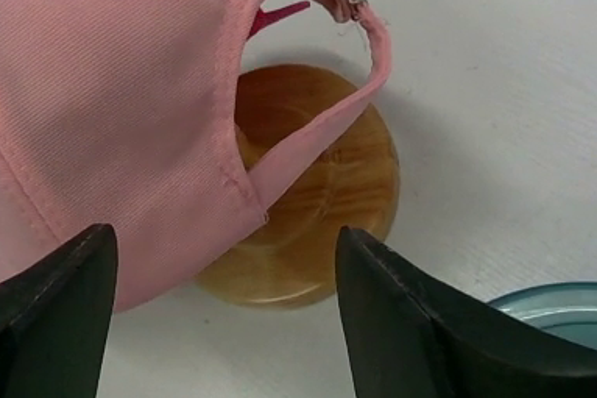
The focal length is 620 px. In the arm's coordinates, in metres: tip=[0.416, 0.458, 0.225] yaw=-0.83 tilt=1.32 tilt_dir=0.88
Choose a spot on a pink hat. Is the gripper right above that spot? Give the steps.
Pink hat: at (75, 13)
Where the gripper would land: (411, 333)
Gap right in the picture ≈ -0.044 m
Gap up in the picture ≈ 0.072 m
Picture right, in the arm's axes = (cos(yaw), sin(yaw)) = (cos(-0.83), sin(-0.83)) = (0.675, -0.738)
Picture up, in the arm's axes = (-sin(yaw), cos(yaw)) = (0.738, 0.675)
Move = gap right * picture right + gap up * picture up = -0.044 * (0.675, -0.738) + 0.072 * (0.738, 0.675) = (0.023, 0.081) m
Goal = tip + move = (0.416, 0.458) + (0.023, 0.081) = (0.439, 0.539) m
Distance to move = sqrt(0.023^2 + 0.081^2) = 0.084 m
Lined up (within 0.02 m)? 0.084 >= 0.02, so no
